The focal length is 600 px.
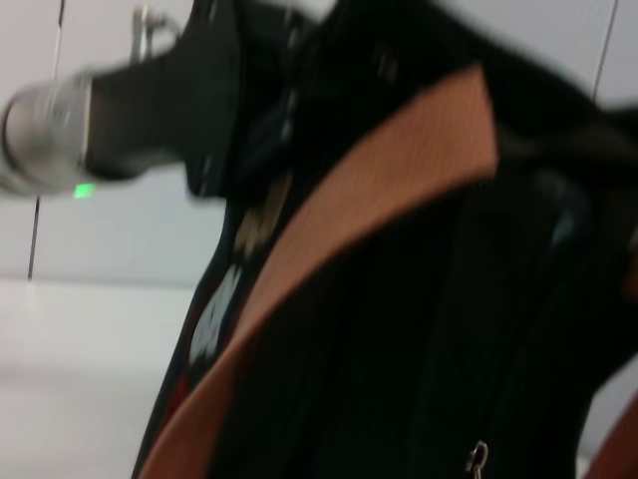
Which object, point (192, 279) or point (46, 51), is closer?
point (46, 51)

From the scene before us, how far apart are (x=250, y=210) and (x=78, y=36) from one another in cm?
62.5

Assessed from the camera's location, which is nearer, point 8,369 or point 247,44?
point 247,44

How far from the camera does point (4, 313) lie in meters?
0.683

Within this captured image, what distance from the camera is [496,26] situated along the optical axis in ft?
2.127

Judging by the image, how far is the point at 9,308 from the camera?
0.696 meters

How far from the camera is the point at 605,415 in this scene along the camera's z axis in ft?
1.688

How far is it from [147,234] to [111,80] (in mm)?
601

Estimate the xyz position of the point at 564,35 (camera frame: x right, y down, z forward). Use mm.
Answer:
(225, -194, 575)

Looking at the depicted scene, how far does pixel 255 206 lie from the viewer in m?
0.184

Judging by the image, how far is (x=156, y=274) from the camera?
81.2 cm

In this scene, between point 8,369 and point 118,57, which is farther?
point 118,57

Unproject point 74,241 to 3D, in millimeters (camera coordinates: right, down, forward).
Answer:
(-311, 1, 753)

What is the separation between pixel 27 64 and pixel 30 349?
318 mm

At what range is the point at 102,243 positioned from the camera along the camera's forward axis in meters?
0.769

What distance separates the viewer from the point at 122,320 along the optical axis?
70.4cm

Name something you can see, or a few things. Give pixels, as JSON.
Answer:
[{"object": "bag", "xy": [420, 329]}]

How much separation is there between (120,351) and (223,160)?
0.511m
